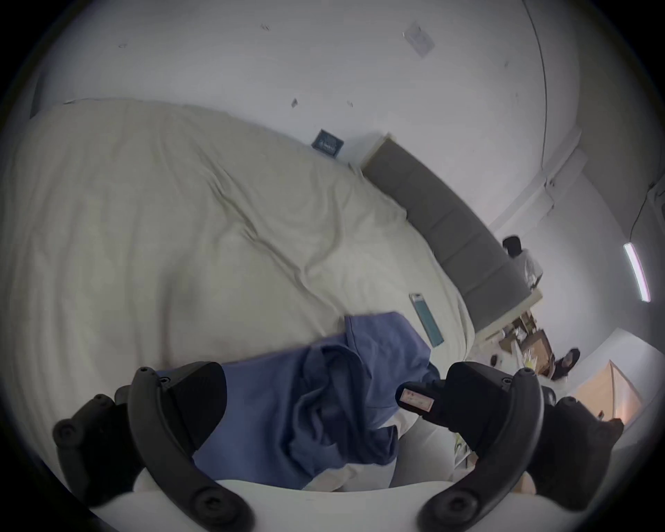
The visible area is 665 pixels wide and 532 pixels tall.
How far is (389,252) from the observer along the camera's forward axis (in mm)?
596

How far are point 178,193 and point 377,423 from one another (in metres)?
0.468

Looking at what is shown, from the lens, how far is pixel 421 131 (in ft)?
3.729

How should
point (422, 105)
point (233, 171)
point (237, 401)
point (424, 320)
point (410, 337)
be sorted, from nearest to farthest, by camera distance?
point (237, 401) → point (410, 337) → point (233, 171) → point (424, 320) → point (422, 105)

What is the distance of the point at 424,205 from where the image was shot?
0.848m

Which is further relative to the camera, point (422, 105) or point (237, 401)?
point (422, 105)

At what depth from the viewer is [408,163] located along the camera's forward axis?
3.015ft

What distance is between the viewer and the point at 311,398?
19.5cm

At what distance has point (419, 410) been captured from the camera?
173mm

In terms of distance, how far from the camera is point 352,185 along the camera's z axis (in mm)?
812

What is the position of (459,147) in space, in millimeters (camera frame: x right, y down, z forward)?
(1176, -1107, 1363)

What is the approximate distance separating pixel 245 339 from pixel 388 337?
228 mm

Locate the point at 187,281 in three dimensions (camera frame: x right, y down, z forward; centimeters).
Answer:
(-17.3, 1.8, 19.4)

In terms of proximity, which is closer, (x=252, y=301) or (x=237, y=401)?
(x=237, y=401)

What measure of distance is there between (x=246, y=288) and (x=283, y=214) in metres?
0.195

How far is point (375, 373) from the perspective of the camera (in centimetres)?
25.9

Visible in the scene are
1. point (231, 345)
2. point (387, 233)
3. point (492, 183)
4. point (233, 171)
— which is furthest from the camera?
point (492, 183)

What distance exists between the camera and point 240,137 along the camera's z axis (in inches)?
20.38

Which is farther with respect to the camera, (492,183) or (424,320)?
(492,183)

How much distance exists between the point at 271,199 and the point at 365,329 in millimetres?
319

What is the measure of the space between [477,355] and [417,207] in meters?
2.353

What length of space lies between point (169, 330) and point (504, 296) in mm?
925

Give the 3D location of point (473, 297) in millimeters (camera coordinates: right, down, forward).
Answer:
(564, 123, 659)
